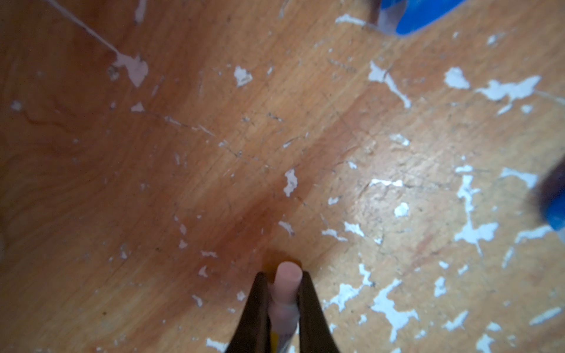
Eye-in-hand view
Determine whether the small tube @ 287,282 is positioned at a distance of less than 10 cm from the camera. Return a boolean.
true
